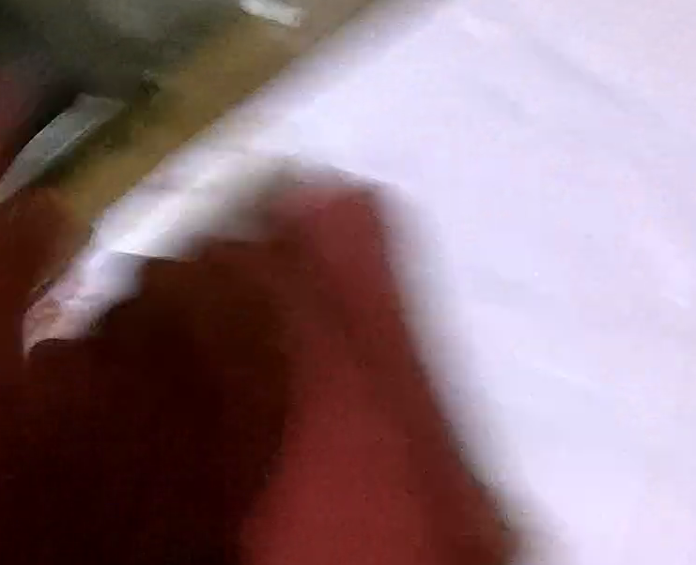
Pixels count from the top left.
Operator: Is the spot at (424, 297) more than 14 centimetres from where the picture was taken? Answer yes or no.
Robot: Yes
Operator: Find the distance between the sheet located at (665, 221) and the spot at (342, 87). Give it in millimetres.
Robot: 209 millimetres
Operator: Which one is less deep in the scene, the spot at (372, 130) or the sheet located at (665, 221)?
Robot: The sheet located at (665, 221)
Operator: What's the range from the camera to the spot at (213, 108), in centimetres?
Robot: 76.6 centimetres
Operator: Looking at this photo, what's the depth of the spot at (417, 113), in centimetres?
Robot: 30.1 centimetres
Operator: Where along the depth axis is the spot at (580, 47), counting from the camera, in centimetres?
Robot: 27.4 centimetres
